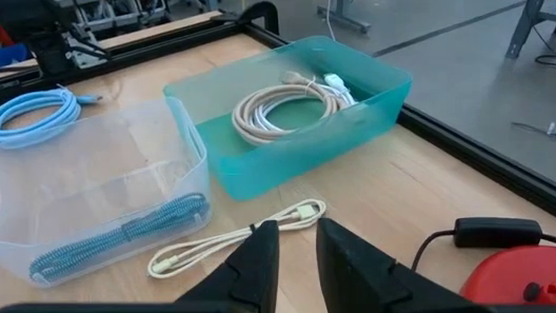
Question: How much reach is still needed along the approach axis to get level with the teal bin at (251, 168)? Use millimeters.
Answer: about 218 mm

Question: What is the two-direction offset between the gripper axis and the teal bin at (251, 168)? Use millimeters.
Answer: left 22 mm, down 55 mm

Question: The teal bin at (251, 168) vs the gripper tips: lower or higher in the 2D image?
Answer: higher

